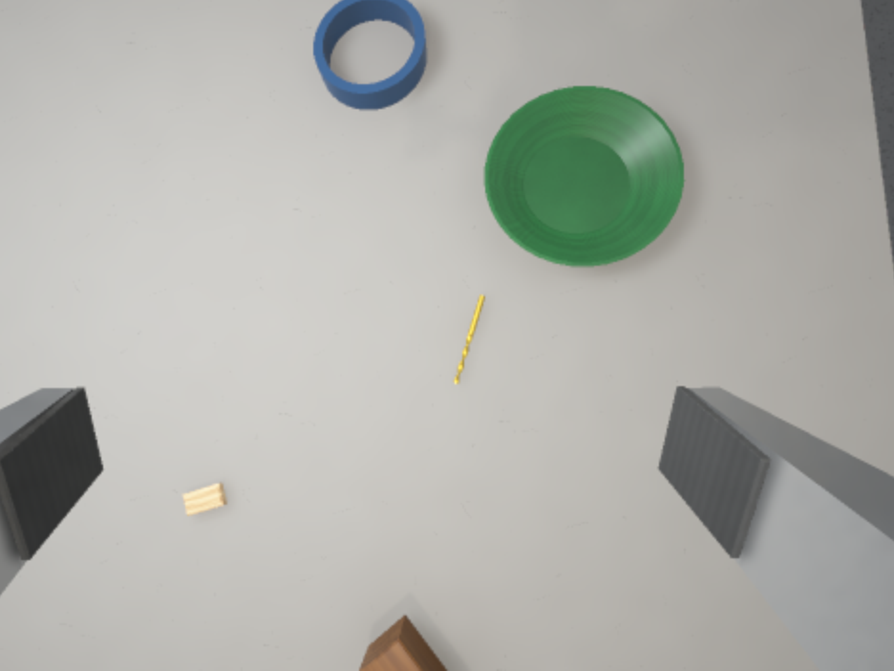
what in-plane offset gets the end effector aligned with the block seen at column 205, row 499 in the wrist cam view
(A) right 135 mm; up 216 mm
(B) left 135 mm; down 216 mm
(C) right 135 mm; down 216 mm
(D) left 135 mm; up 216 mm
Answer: B
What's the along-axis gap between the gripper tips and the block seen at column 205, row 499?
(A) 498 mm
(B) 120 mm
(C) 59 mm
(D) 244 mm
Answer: D
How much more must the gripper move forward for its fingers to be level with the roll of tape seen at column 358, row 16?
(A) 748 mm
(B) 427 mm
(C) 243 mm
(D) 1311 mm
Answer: B
